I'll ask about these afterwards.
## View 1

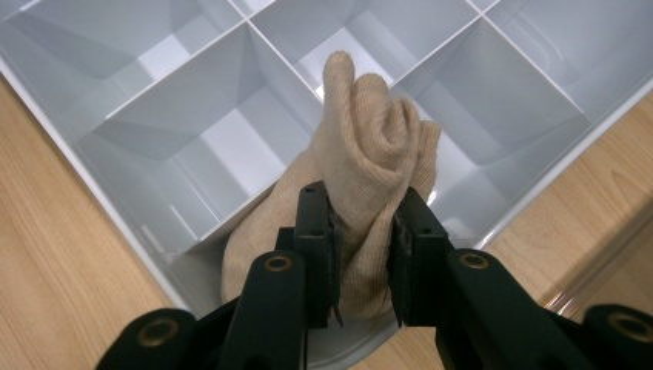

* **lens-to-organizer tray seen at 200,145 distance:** 185 mm
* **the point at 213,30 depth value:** 196 mm
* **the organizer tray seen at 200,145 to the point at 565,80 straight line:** 212 mm
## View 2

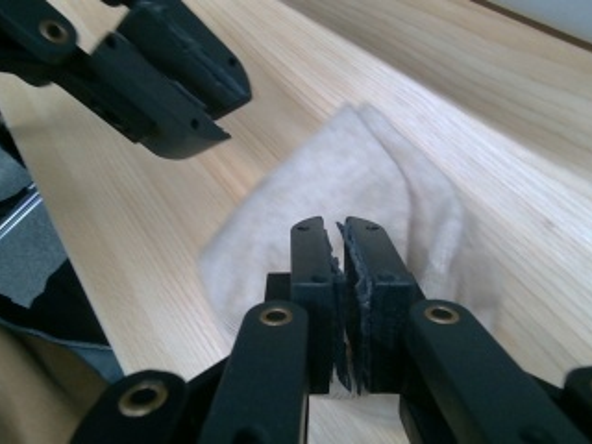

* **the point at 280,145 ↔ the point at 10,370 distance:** 189 mm
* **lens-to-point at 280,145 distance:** 186 mm
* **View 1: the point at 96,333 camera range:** 169 mm
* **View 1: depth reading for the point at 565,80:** 193 mm
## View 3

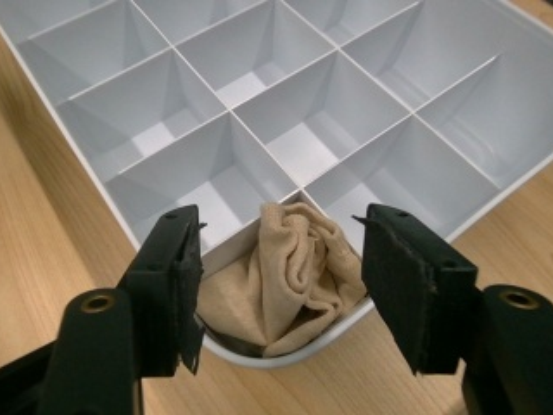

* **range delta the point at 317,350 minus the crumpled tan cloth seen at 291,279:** -25 mm
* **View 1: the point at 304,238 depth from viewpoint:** 70 mm
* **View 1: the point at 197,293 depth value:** 107 mm
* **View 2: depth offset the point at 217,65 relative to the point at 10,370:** -97 mm
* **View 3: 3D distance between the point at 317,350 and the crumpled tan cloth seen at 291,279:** 33 mm
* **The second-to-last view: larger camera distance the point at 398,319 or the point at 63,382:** The point at 63,382
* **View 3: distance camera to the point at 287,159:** 258 mm
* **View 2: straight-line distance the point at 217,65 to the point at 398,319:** 90 mm
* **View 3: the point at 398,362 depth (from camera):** 209 mm
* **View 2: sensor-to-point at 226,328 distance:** 160 mm
